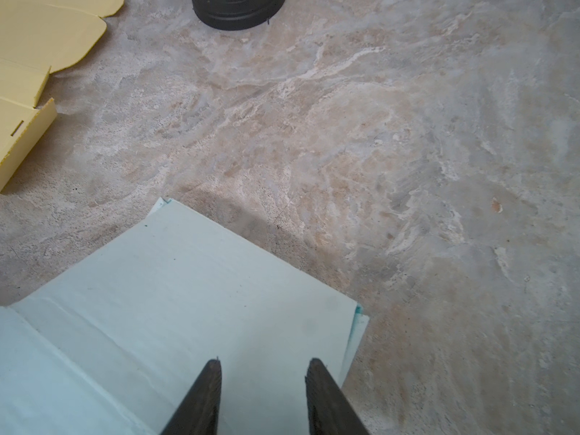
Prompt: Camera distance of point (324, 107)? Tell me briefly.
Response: Depth: 255 millimetres.

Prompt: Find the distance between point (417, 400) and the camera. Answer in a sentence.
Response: It's roughly 169 millimetres from the lens.

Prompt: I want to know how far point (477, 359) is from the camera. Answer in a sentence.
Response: That's 180 millimetres.

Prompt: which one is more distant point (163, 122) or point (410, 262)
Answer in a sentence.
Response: Point (163, 122) is further.

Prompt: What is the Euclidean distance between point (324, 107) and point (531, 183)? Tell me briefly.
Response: Best guess: 181 millimetres.

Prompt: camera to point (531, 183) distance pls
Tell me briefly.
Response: 230 millimetres from the camera.

